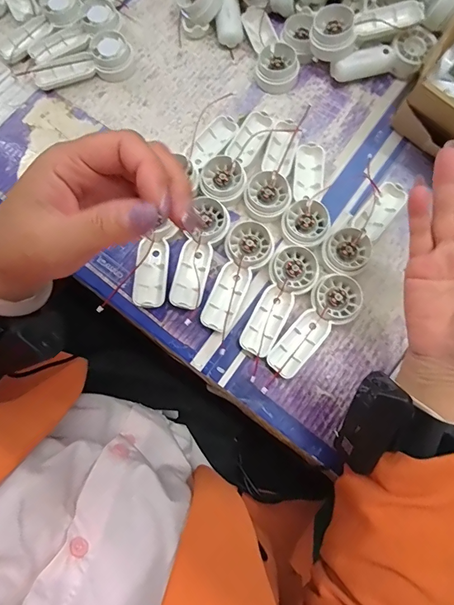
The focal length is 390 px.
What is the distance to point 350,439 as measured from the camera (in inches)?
11.31

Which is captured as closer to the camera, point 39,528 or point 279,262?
point 39,528

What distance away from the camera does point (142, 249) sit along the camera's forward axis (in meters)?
0.378

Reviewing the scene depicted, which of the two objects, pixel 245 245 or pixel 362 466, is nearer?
pixel 362 466

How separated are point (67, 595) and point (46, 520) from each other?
43 mm

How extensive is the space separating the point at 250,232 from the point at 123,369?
0.223 meters

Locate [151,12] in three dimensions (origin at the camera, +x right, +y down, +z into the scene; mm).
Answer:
(-92, -356, 459)

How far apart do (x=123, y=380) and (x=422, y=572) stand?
12.60 inches

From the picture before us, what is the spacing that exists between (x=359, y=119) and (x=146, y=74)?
24.8 cm

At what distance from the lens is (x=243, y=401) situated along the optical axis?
0.367 meters

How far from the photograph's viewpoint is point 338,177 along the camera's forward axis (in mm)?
406

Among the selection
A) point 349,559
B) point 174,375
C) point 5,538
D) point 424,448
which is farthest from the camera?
point 174,375

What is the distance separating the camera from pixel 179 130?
1.399ft

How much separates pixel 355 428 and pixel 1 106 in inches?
19.10

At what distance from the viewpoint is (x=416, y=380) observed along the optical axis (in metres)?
0.282

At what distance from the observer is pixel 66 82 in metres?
0.430

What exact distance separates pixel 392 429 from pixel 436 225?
14.8 centimetres

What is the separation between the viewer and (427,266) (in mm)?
282

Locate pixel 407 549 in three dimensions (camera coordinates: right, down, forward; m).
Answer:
(0.121, 0.165, 0.272)

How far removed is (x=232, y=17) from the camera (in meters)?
0.428

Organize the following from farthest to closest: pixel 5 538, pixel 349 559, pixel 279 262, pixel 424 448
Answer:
pixel 279 262 > pixel 349 559 > pixel 424 448 > pixel 5 538

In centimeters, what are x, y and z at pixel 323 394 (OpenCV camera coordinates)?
(8.9, 8.4, 36.6)
